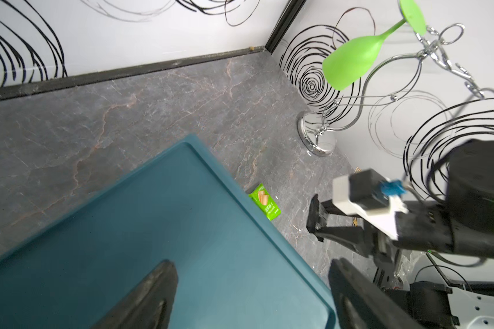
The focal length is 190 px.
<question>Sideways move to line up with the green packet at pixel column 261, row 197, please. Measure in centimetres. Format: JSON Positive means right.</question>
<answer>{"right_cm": 1.9}</answer>
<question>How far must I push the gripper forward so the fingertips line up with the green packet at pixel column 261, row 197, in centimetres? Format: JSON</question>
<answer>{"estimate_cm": 28.4}</answer>
